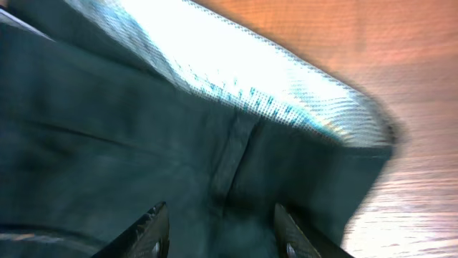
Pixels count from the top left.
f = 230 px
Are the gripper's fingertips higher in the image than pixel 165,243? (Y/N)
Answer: Y
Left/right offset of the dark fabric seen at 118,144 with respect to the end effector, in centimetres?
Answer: 7.5 left
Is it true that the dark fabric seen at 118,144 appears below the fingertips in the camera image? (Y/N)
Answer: N
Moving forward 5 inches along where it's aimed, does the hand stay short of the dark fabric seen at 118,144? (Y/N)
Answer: N
